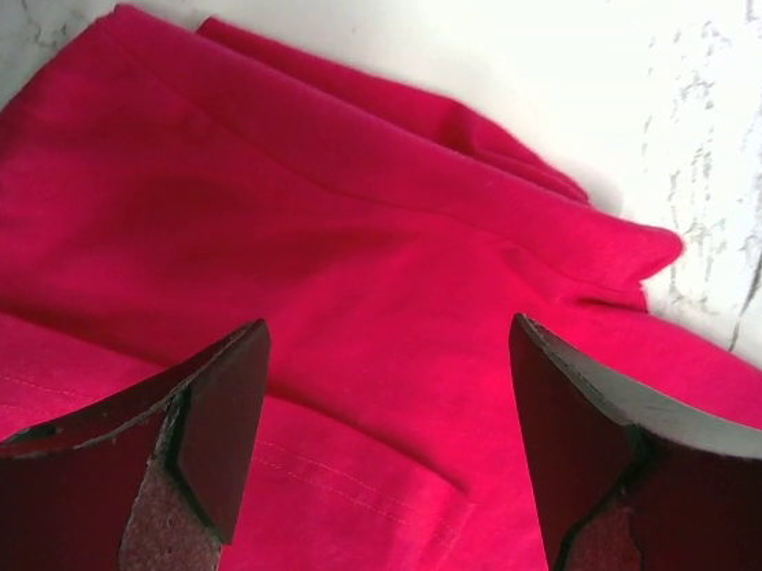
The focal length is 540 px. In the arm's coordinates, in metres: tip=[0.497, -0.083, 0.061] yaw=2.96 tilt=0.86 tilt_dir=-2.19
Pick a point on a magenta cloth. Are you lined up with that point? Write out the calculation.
Magenta cloth: pixel (182, 185)
Where the gripper would land if lowered straight down: (339, 308)
Offset right in the picture ≈ -0.047 m
Offset up in the picture ≈ 0.042 m
Picture right, in the arm's axes = (cos(yaw), sin(yaw)) = (cos(2.96), sin(2.96)) = (-0.984, 0.181)
Picture up, in the arm's axes = (-sin(yaw), cos(yaw)) = (-0.181, -0.984)
Move = offset right × picture right + offset up × picture up = -0.047 × (-0.984, 0.181) + 0.042 × (-0.181, -0.984) = (0.039, -0.050) m
Target = tip + move = (0.497, -0.083) + (0.039, -0.050) = (0.536, -0.133) m
Length of the move = √(0.039² + (-0.050)²) = 0.063 m
Lined up (within 0.02 m)? 0.063 ≥ 0.02, so no
